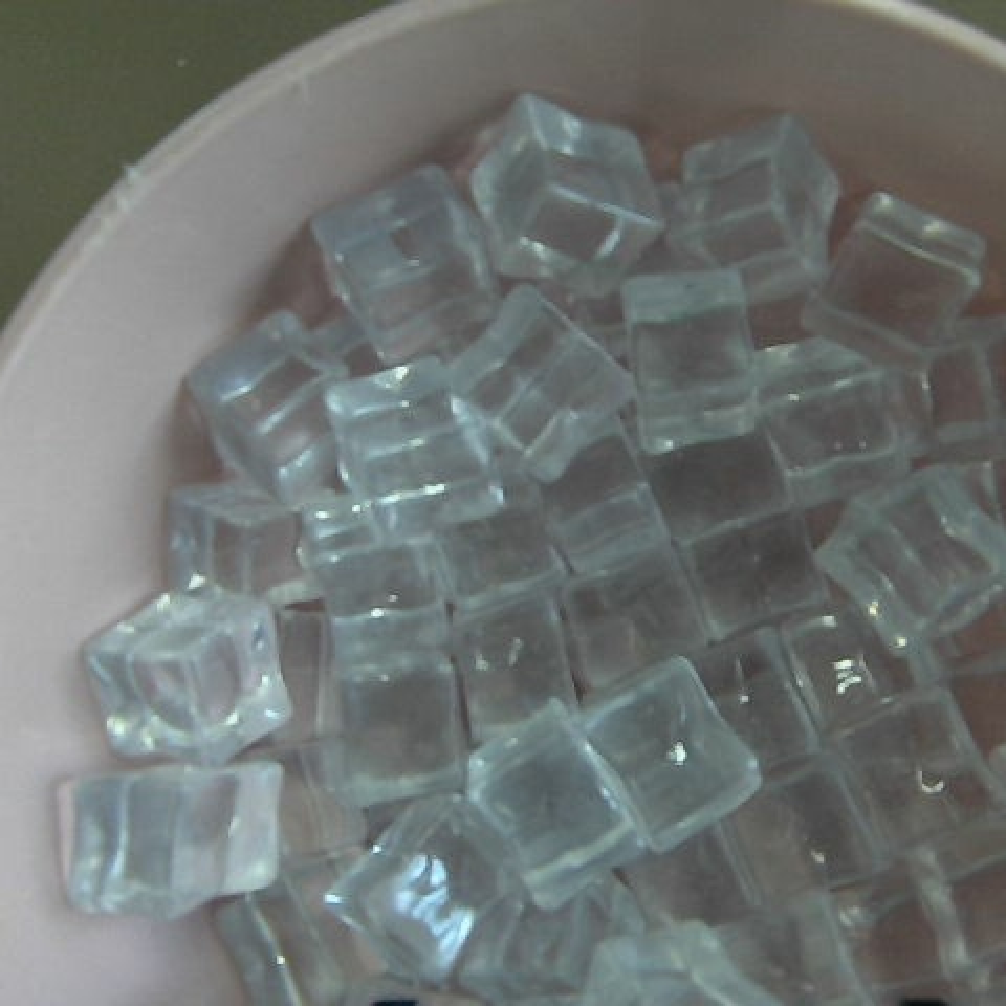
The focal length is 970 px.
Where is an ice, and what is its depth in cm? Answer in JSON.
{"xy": [162, 839], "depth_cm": 14.3}
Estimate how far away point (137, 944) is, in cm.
14.8
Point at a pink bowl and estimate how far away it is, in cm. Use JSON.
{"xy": [40, 529], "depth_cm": 13.9}
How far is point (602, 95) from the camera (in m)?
0.152
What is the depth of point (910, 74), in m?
0.139
